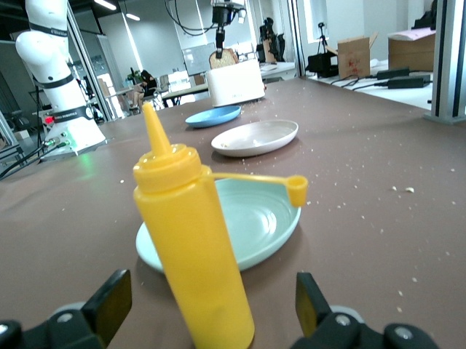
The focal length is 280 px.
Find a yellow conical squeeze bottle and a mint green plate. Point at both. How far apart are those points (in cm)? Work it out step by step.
Yellow conical squeeze bottle: pixel (177, 200), depth ≈ 14.8 cm
Mint green plate: pixel (261, 217), depth ≈ 35.4 cm
Gap across the image ≈ 7.4 cm
Depth gap = 35.4 - 14.8 = 20.6 cm
Total distance = √(gap across the image² + depth gap²) = √(7.4² + 20.6²) = 21.9 cm
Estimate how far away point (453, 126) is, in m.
0.503
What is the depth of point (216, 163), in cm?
58.6
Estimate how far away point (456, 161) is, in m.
0.385
